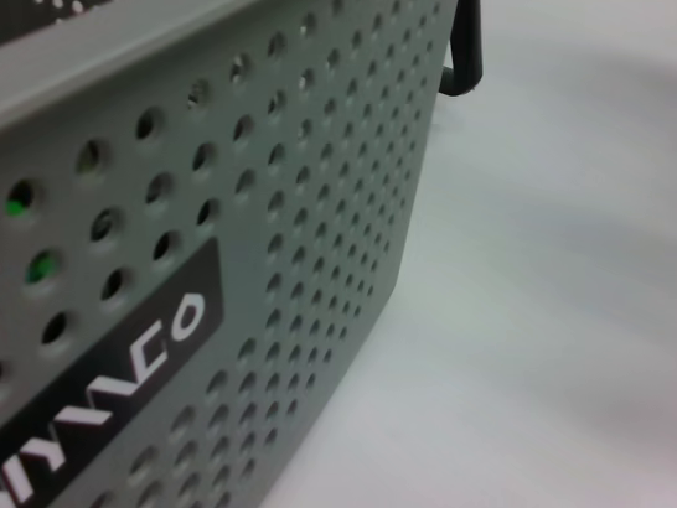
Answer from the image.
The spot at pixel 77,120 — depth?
8.6 centimetres
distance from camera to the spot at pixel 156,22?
8.3 centimetres
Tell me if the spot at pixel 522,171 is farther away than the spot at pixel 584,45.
no
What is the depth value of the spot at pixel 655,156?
37.7 centimetres
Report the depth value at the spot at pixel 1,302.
8.7 centimetres
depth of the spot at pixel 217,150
11.5 centimetres
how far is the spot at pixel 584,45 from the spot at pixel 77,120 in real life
44.6 centimetres
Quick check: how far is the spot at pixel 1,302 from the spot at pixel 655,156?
35.3 centimetres
